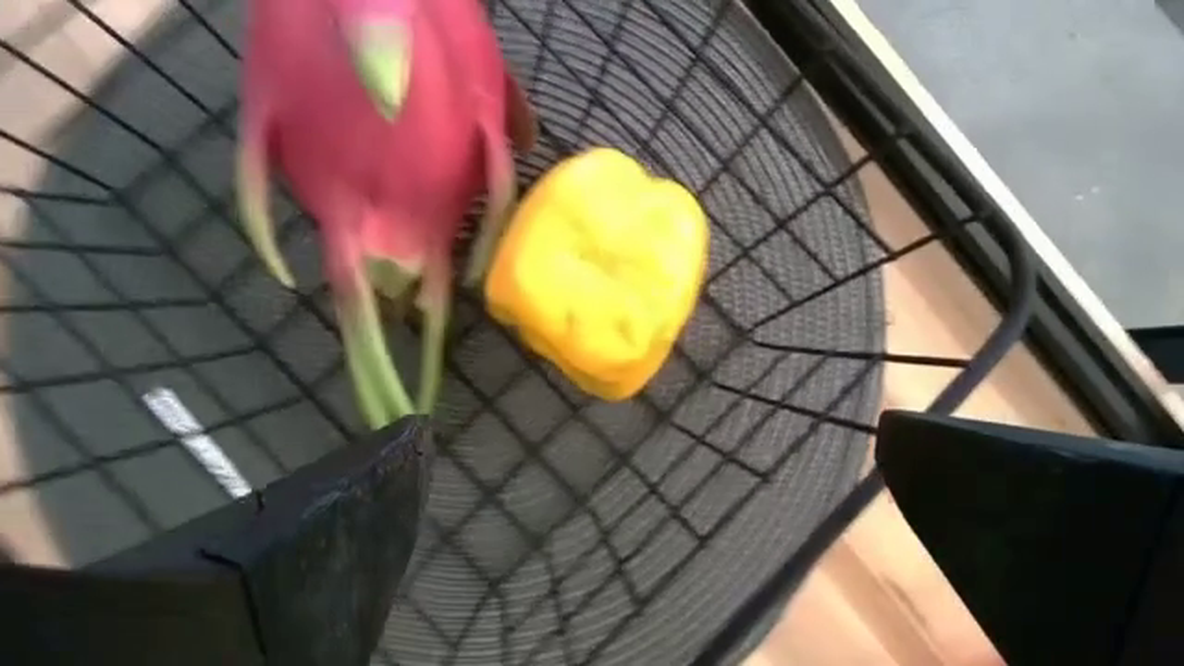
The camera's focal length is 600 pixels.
compared to the yellow pepper, the pink dragon fruit at pixel [389, 117] is more to the left in this shot.
The answer for where the yellow pepper is vertically in the image relative to the pink dragon fruit at pixel [389, 117] is down.
